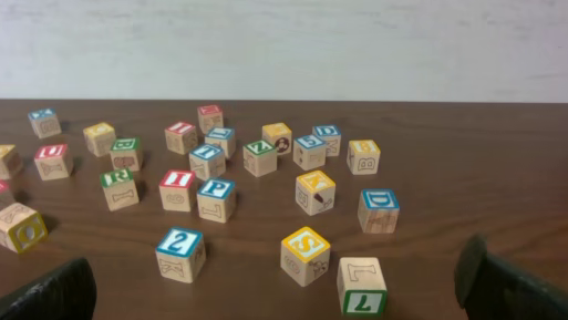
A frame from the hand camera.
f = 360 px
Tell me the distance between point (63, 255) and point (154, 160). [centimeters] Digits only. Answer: 16.3
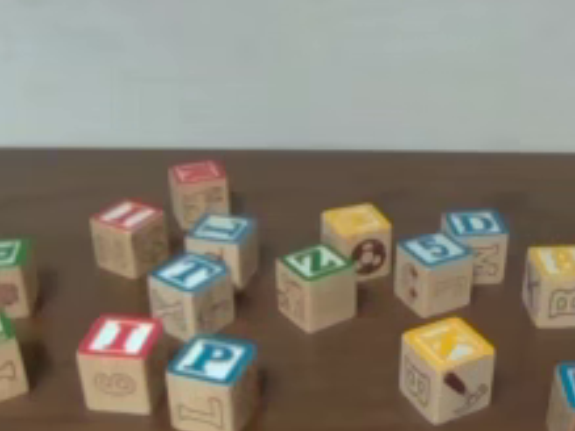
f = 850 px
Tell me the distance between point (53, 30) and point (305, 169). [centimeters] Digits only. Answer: 19.4
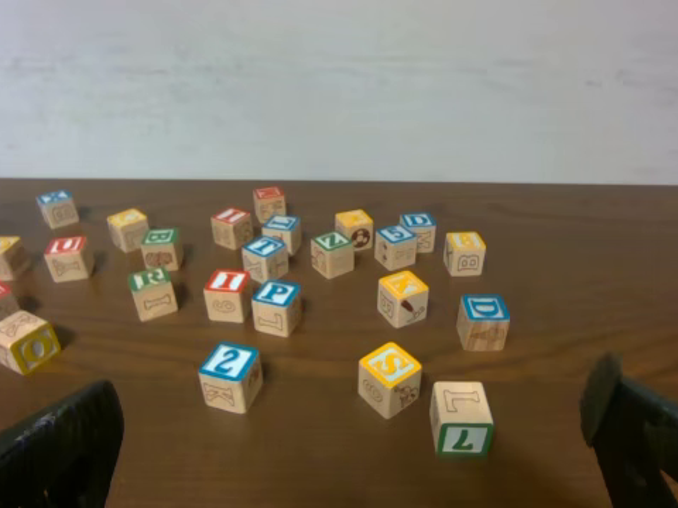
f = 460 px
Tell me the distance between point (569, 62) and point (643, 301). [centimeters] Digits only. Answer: 29.9
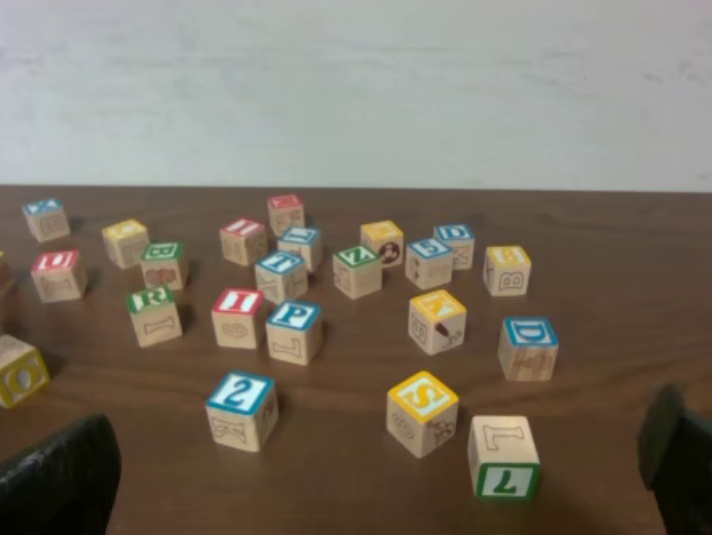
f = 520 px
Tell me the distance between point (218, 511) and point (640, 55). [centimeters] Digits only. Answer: 56.1
